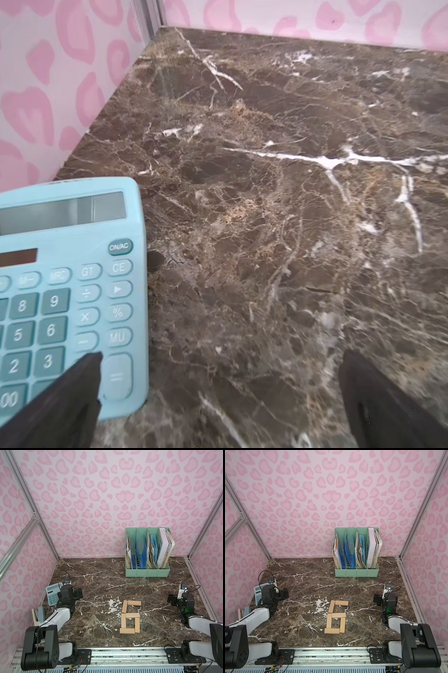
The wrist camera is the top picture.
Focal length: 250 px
Prompt: What's the camera's distance to the point at [256, 136] in cm? No need to be exact.
Response: Approximately 26 cm

Prompt: is the point at [239, 427] further away than 7 cm from cam
Response: Yes

Prompt: Is the point at [208, 403] less than 7 cm out from the lens?
Response: No

Prompt: depth from camera for the light blue calculator at [56, 303]
Give it in cm. No need to be exact.
Response: Approximately 16 cm

Prompt: What's the z-distance of the point at [179, 339] from the camera in cm? No need to be exact.
Response: Approximately 17 cm

